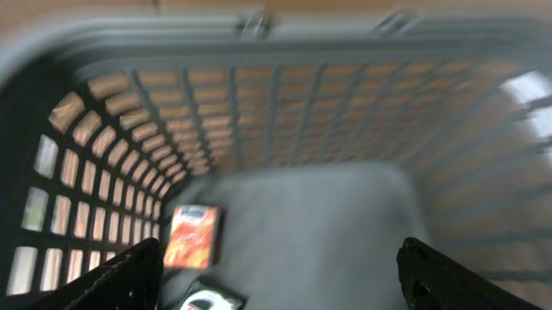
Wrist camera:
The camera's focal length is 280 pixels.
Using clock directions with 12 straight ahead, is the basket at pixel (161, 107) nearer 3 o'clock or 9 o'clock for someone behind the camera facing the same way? 9 o'clock
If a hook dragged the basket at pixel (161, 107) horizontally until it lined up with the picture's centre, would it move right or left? Right
